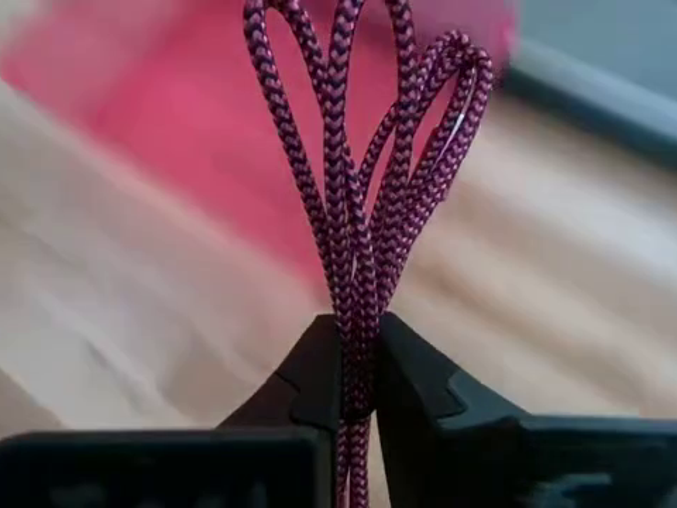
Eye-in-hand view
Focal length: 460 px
The range from the camera to the surface at 246,103 is 0.32 meters.
Checking the surface at 452,402 against the surface at 456,188, the farther from the camera turns out to be the surface at 456,188.
Measured from the camera, the surface at 563,174 sits behind the surface at 315,384 by 0.23 meters.
The distance between the lens and the surface at 148,367 is 0.26 meters.
